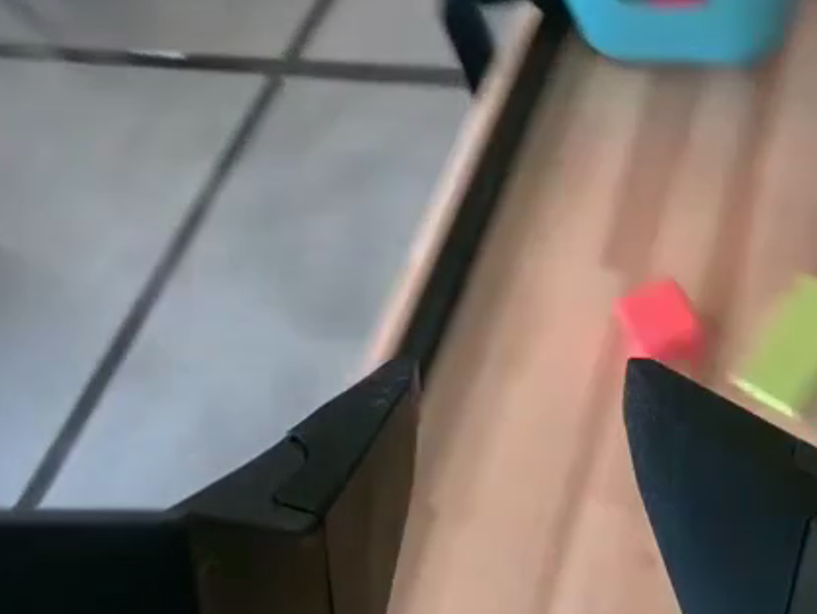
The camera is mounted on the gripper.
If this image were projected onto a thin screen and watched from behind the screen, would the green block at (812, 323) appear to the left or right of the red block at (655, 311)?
Left.
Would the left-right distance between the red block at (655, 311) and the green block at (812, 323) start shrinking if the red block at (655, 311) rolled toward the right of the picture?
Yes.
